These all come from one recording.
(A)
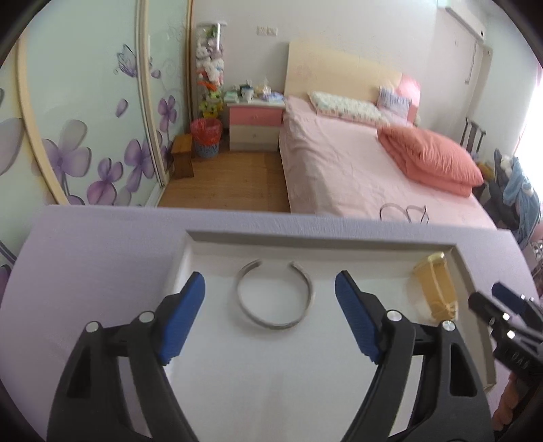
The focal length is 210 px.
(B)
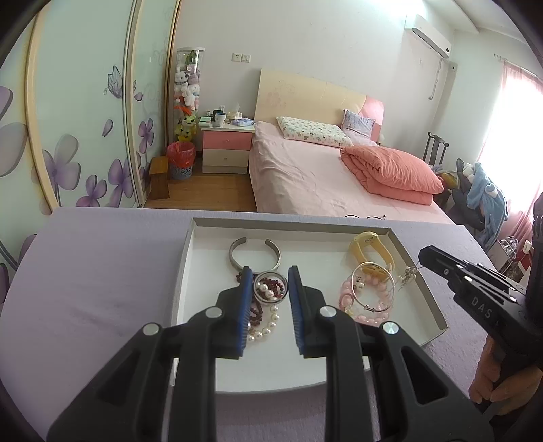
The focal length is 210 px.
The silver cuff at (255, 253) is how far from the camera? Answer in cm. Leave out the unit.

27.6

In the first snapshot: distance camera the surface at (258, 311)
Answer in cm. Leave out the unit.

16.2

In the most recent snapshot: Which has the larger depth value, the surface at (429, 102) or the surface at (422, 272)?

surface at (429, 102)

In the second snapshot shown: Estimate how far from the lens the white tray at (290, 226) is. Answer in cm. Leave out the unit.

29.5

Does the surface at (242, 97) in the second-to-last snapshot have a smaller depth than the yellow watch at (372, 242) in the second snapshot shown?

no

